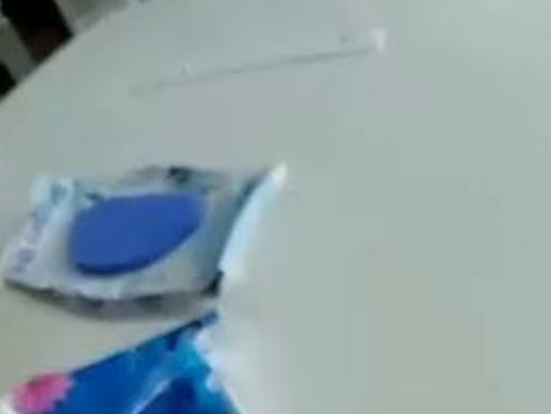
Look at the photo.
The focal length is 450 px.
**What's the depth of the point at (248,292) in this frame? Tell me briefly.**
Somewhere near 240 mm.

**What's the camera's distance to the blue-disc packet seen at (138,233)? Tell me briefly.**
That's 287 mm.

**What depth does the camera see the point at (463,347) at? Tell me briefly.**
It's about 182 mm away.

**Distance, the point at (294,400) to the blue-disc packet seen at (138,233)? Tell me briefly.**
About 159 mm, straight-line.

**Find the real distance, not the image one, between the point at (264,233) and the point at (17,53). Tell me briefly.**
My estimate is 4616 mm.

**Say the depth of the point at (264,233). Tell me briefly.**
I'd estimate 271 mm.

